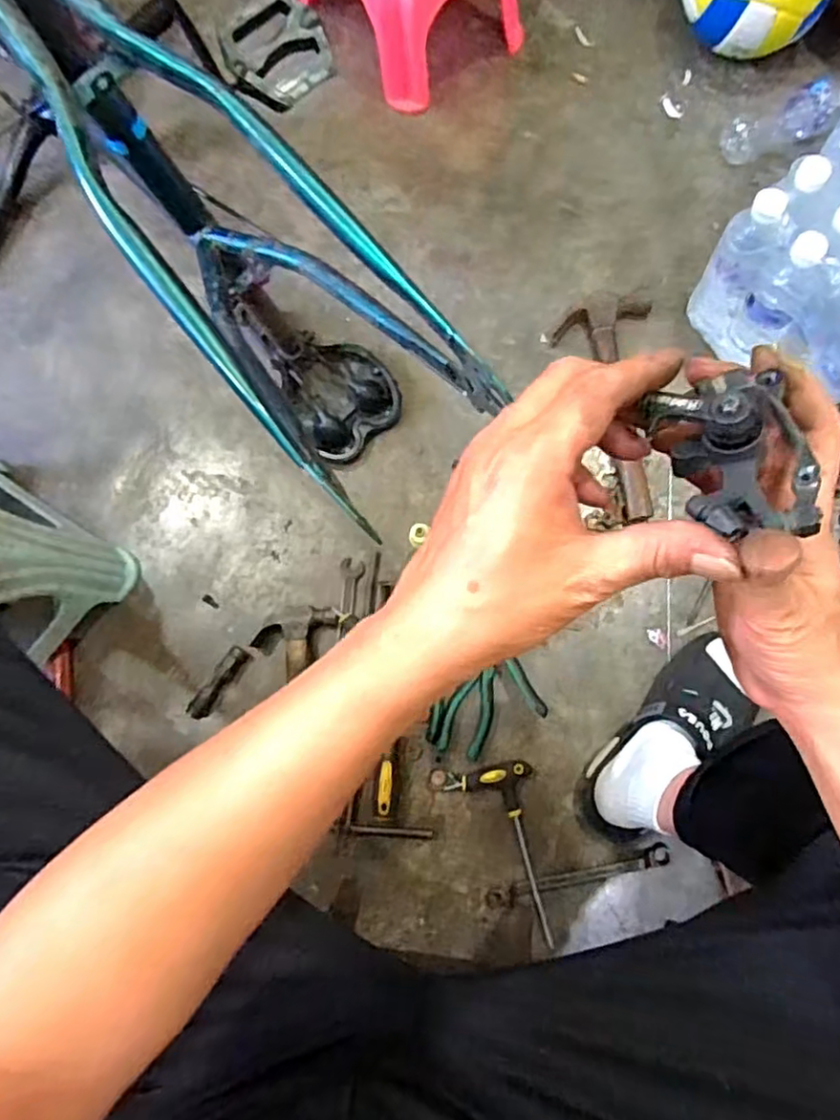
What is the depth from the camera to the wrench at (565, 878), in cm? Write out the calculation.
Edges: (485, 902), (669, 850)
Actual span across the line of sight ≈ 21.5 cm
Span in the image = sqrt((669 - 485)^2 + (902 - 850)^2) = 191 px
Focal length ≈ 650 px
Depth = focal length * actual span / span in the image = 650 * 21.5 / 191 = 73.2 cm
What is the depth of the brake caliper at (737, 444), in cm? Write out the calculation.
Edges: (634, 424), (798, 426)
Actual span across the line of sight ≈ 6.8 cm
Span in the image = sqrt((798 - 634)^2 + (426 - 424)^2) = 164 px
Depth = focal length * actual span / span in the image = 650 * 6.8 / 164 = 27.0 cm
